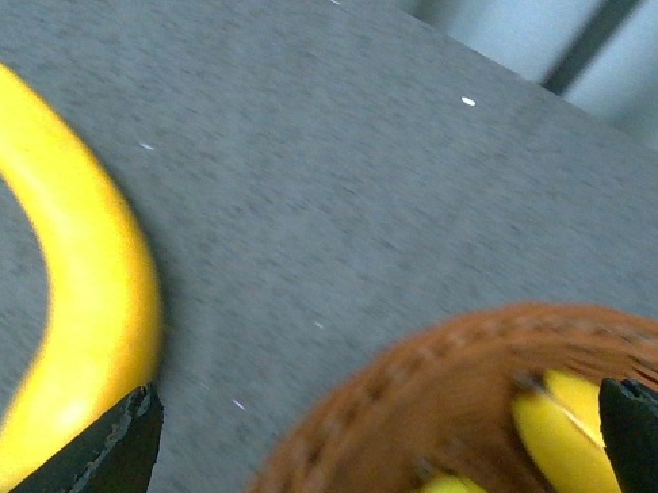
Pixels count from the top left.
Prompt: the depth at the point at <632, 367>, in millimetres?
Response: It's roughly 196 mm from the lens.

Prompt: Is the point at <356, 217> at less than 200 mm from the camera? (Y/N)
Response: N

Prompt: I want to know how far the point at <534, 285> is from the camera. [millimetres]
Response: I'd estimate 273 mm.

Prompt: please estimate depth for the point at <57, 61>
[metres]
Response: I'd estimate 0.282 m.

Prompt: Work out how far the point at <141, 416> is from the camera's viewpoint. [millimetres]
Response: It's roughly 92 mm from the lens.

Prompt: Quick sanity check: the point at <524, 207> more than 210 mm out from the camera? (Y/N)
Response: Y

